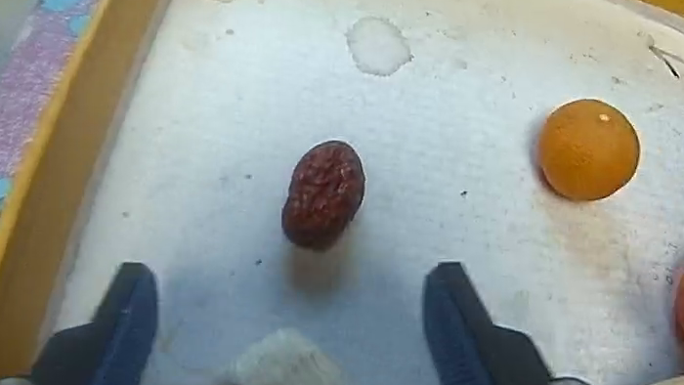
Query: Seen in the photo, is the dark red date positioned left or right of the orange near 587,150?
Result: Left
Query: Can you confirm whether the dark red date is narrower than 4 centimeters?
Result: Yes
